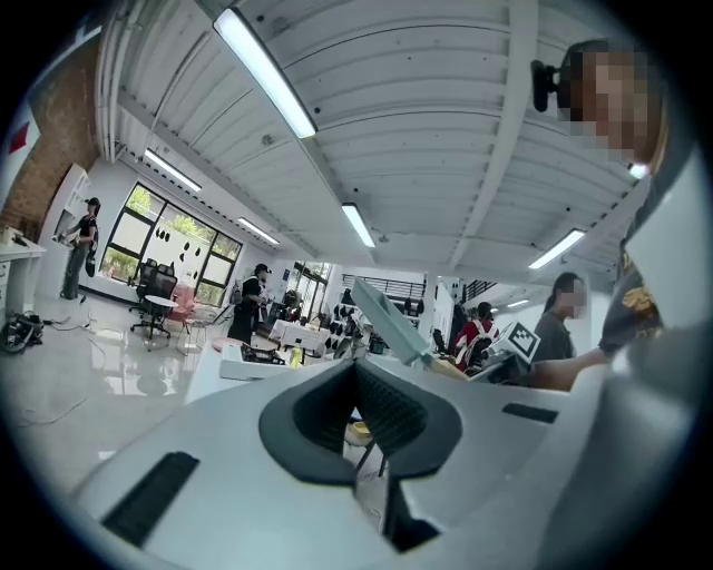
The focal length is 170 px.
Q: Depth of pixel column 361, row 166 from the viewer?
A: ~192 centimeters
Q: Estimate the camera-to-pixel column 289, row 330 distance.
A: ~295 centimeters
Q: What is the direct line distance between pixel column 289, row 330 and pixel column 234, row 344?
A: ~227 centimeters
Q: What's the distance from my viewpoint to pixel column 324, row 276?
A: ~592 centimeters
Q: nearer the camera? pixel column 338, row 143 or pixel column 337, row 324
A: pixel column 338, row 143
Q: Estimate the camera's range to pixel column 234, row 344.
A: ~82 centimeters
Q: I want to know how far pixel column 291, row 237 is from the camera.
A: ~430 centimeters
